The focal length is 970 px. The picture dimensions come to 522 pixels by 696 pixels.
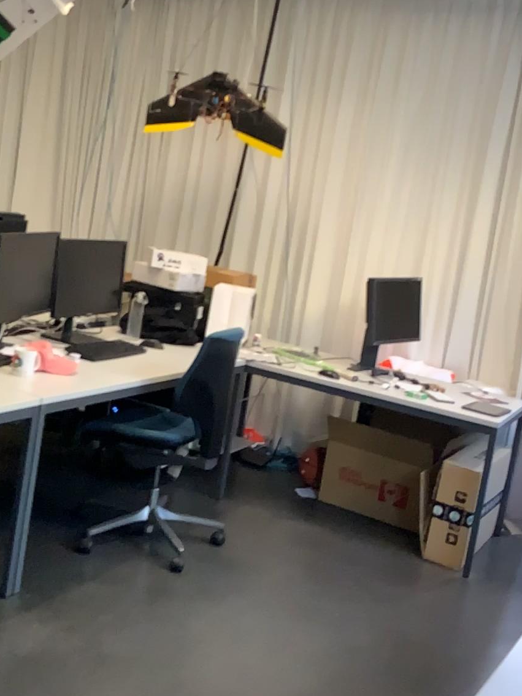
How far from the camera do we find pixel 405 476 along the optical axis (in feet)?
16.2

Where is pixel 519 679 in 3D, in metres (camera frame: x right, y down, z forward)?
(0.49, 0.63, 1.88)

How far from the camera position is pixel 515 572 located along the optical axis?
4.60 m

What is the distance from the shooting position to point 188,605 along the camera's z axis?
366cm

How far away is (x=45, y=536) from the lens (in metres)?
4.13

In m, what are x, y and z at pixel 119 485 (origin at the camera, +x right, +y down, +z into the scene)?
(-0.70, 0.68, 4.85)

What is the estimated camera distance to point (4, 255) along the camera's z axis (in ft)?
12.9

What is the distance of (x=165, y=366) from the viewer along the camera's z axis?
14.0 feet

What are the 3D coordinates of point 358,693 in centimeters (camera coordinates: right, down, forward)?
(32, 112, 320)

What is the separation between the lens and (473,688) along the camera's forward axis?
3.34 metres

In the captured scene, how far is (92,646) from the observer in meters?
3.22

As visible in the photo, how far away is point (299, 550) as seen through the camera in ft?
14.6
